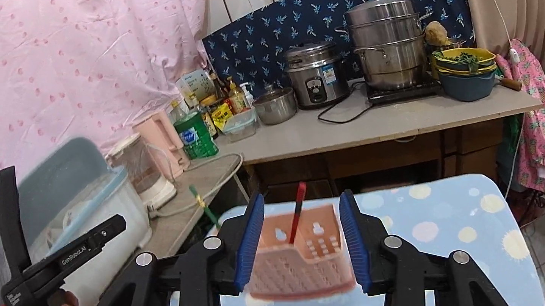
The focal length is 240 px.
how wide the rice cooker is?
8.8 inches
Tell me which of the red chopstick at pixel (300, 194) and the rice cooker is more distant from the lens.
the rice cooker
